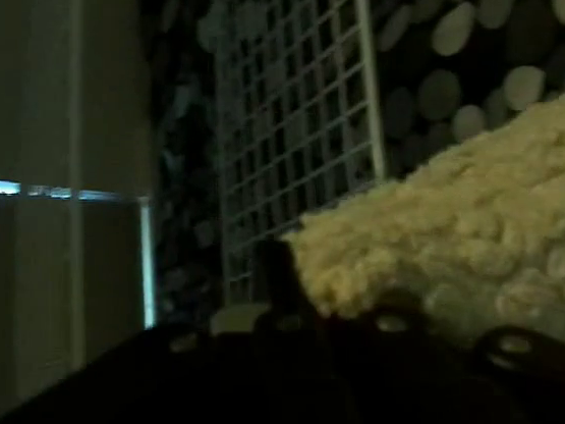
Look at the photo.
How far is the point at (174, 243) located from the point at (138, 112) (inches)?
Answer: 13.6
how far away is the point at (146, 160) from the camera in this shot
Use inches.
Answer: 56.2
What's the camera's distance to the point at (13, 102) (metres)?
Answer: 1.293
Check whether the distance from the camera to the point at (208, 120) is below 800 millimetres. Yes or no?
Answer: no
